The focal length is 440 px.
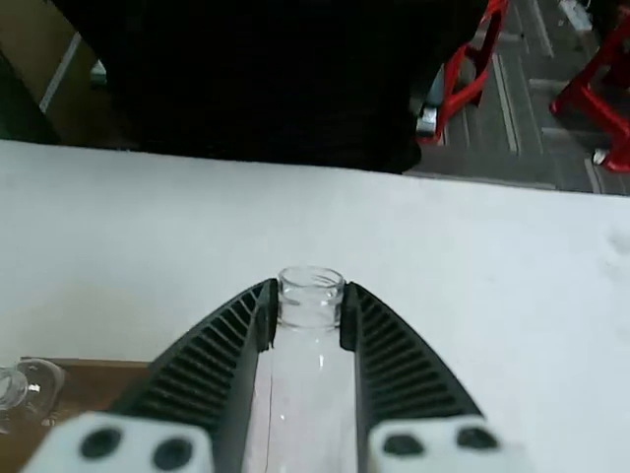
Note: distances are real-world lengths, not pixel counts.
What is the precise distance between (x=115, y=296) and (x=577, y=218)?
1.401 ft

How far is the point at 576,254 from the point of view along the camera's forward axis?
16.13 inches

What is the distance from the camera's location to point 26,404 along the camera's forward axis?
0.239 metres

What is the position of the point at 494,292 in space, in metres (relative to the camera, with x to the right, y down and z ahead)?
(0.149, 0.048, 0.387)

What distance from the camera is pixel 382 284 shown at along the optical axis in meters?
0.385

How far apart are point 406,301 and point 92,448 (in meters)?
0.325

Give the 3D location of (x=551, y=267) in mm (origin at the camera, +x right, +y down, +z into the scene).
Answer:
(206, 28, 402)

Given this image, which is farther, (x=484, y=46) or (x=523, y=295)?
(x=484, y=46)

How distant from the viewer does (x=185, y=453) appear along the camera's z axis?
7.3 centimetres

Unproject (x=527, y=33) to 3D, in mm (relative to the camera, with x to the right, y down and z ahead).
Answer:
(801, -798, 1746)

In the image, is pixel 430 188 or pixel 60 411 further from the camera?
pixel 430 188

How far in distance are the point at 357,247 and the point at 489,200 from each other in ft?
0.469

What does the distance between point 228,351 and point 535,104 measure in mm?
1698

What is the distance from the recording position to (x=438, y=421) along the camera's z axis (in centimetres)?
8.1

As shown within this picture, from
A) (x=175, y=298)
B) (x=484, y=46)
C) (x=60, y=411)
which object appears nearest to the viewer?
(x=60, y=411)

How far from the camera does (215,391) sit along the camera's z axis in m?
0.091

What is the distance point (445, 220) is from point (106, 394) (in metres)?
0.315

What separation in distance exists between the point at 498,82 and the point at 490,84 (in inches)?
1.35

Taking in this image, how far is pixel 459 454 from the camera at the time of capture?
2.87 inches

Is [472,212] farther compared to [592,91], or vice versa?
[592,91]

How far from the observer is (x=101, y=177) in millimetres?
428

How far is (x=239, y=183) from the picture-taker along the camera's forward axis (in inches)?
16.99

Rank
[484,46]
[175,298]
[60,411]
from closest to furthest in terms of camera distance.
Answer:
[60,411], [175,298], [484,46]
